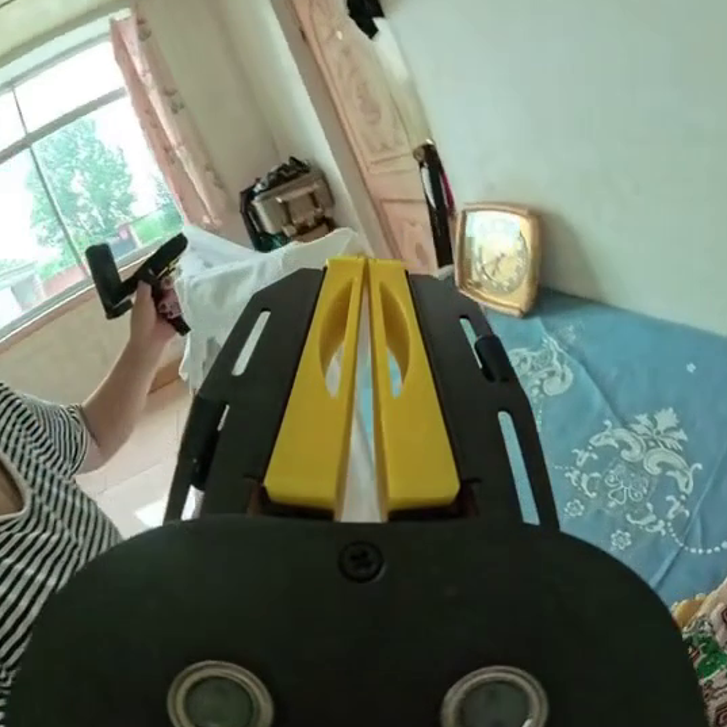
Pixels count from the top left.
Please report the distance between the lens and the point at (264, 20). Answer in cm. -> 191.2 cm.
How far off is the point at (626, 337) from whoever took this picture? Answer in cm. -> 98.4 cm.
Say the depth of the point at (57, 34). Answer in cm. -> 188.8 cm.
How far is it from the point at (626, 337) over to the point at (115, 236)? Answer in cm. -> 411.3 cm.
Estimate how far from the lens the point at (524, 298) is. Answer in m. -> 1.270 m.
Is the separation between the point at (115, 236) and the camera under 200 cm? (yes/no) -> No.
